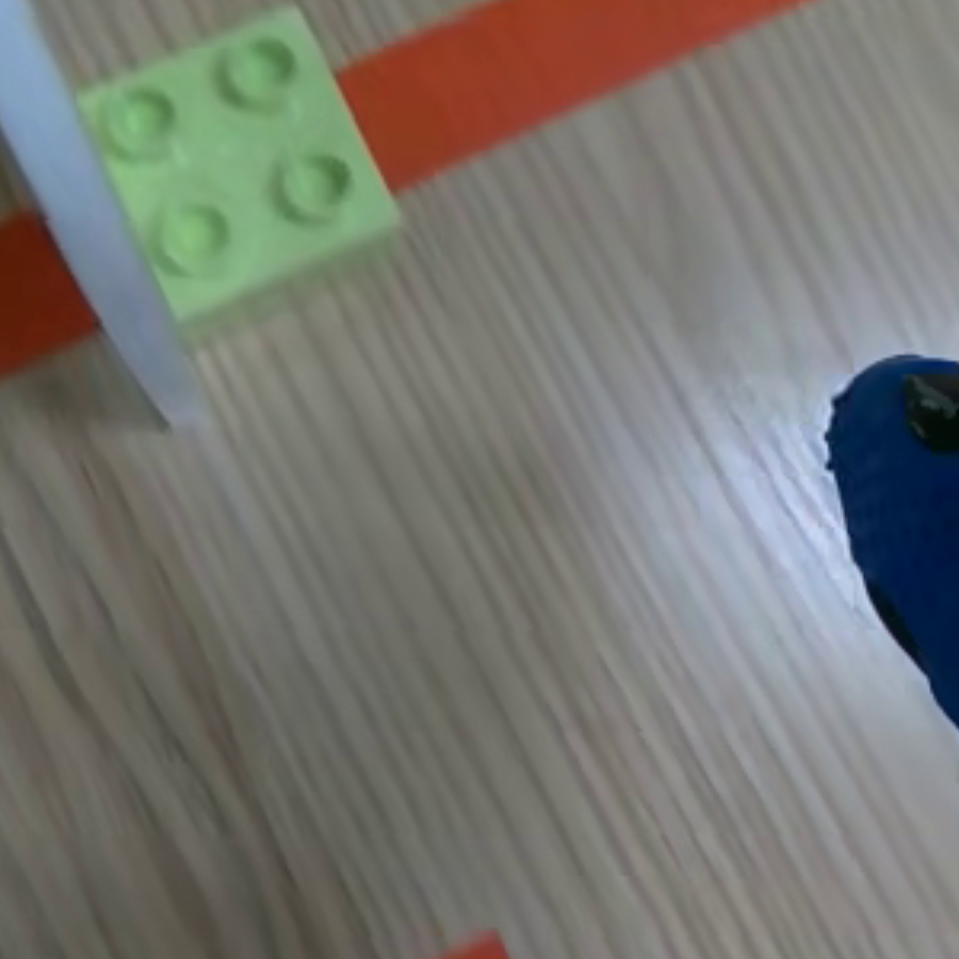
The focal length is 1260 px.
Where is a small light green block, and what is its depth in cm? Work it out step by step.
Position in the image: (234, 158)
Opposite edges: (185, 51), (294, 279)
Size in pixels = √((294 − 185)² + (279 − 51)²) = 253 px
True size ≈ 3.2 cm
Depth = focal length × true size / size in pixels = 1260 × 3.2 / 253 = 15.9 cm
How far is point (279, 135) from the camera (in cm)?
15.8
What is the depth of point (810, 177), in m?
0.183
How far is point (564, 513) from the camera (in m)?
0.175
